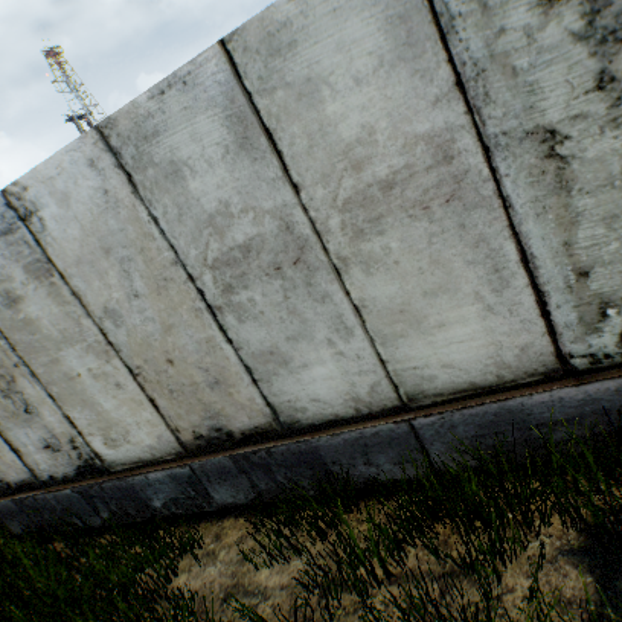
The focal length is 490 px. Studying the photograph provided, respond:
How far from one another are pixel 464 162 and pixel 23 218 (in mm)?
3645

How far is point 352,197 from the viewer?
10.6 ft

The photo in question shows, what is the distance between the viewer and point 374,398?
12.9 ft

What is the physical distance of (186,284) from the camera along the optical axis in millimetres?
4045

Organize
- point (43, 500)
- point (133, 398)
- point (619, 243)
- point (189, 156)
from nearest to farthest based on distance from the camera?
point (619, 243)
point (189, 156)
point (133, 398)
point (43, 500)

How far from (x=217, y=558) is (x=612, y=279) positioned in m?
4.25

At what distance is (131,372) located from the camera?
477 centimetres

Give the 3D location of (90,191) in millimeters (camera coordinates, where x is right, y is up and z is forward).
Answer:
(-1712, 945, 3935)

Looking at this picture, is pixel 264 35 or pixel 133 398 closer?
pixel 264 35

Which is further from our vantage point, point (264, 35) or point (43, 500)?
point (43, 500)

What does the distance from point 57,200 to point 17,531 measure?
5.20m

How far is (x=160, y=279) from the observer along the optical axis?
411cm

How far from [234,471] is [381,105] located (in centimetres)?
364

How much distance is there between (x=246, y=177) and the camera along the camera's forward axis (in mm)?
3427

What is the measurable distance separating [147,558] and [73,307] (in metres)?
2.61

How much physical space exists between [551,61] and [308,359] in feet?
8.57

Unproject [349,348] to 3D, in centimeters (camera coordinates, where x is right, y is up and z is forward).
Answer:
(31, -29, 380)

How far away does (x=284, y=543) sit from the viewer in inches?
179

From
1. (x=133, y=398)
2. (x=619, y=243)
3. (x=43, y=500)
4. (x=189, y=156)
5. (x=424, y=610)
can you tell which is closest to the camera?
(x=619, y=243)

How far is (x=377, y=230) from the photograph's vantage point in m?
3.28

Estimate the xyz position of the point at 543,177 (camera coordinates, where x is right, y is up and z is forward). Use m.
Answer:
(1.38, 0.79, 2.78)

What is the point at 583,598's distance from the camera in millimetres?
2839
